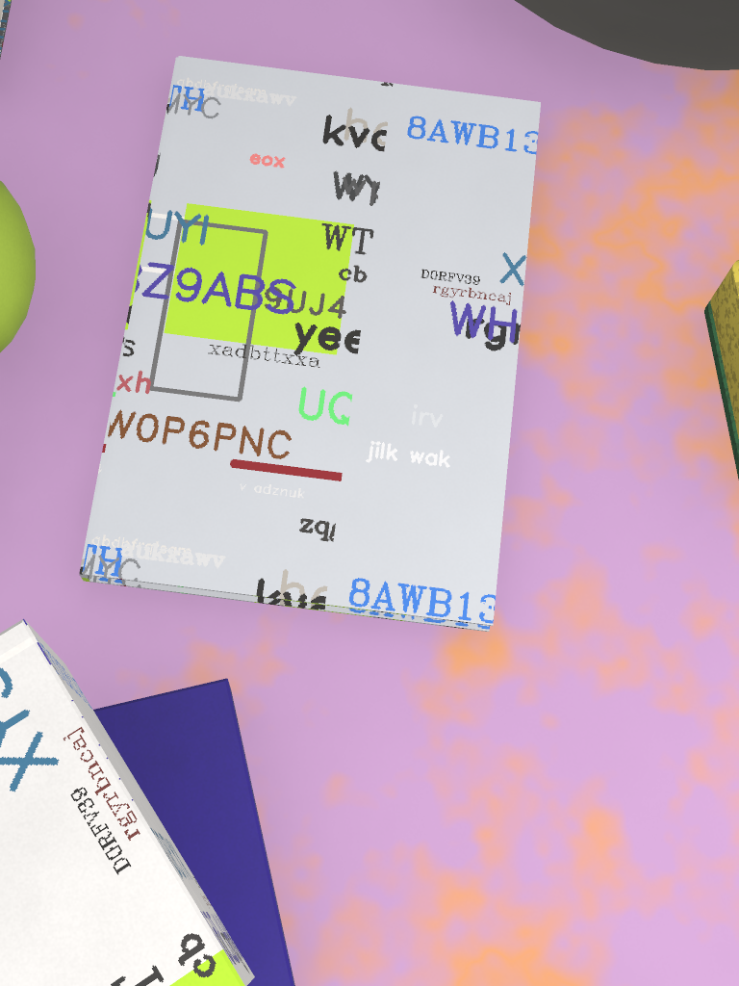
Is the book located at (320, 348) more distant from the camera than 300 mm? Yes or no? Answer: yes
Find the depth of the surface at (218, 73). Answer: 441 mm
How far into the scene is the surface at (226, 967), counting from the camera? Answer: 294 mm
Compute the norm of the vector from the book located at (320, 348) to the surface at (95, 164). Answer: 98 mm
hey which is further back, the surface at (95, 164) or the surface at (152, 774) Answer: the surface at (95, 164)
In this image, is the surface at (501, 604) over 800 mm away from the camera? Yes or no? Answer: no
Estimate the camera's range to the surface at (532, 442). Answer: 417 mm
